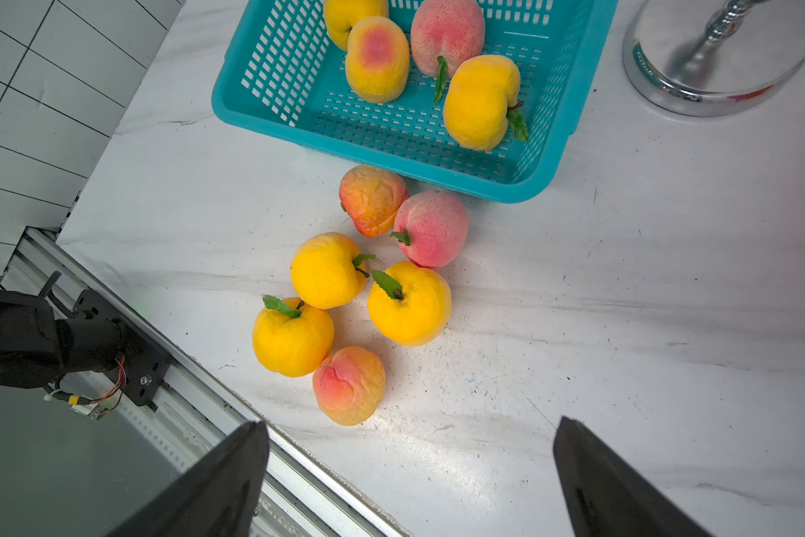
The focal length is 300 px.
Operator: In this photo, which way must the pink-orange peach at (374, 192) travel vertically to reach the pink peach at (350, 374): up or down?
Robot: Down.
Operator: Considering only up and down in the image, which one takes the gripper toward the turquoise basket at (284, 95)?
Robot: Up.
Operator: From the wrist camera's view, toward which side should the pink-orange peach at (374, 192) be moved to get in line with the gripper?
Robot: Right.
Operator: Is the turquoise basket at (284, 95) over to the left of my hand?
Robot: Yep.
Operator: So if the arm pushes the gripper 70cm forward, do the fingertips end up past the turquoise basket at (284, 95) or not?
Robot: Yep.
